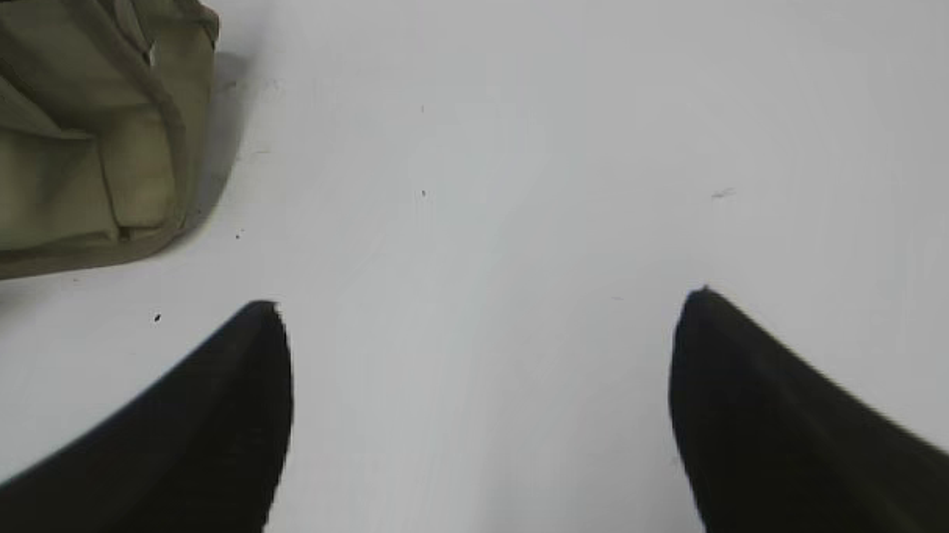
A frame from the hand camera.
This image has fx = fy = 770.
Is the bag seen at x=78, y=88 leftward or rightward of the gripper?
A: right B: left
B
What is the forward (approach-axis) distance from the jaw tips to the bag seen at x=78, y=88?
A: 23 centimeters B: 11 centimeters
A
